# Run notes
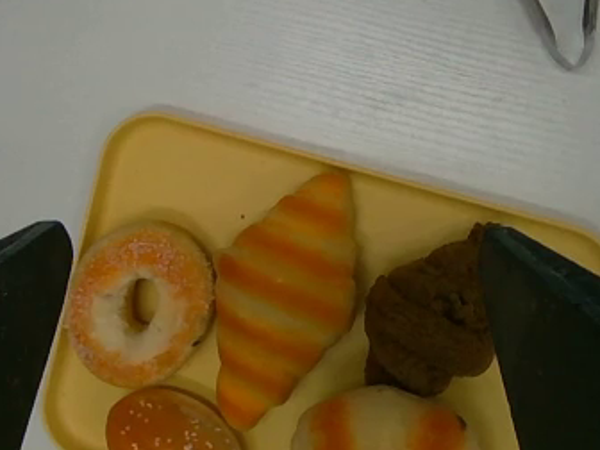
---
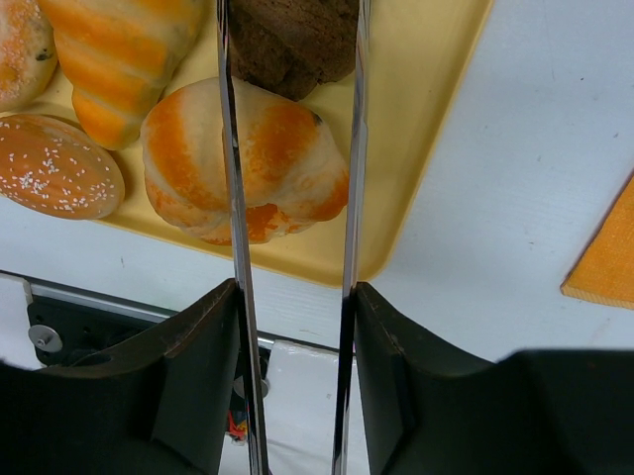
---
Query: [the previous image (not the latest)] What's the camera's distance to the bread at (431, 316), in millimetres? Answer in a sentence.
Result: The bread at (431, 316) sits 358 millimeters from the camera.
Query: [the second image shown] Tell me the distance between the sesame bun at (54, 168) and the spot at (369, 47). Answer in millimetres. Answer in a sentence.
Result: The Euclidean distance from the sesame bun at (54, 168) to the spot at (369, 47) measures 181 millimeters.
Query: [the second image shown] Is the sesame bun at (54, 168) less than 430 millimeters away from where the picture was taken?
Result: yes
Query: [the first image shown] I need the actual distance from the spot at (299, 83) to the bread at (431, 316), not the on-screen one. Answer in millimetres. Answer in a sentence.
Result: The real-world distance between the spot at (299, 83) and the bread at (431, 316) is approximately 153 millimeters.
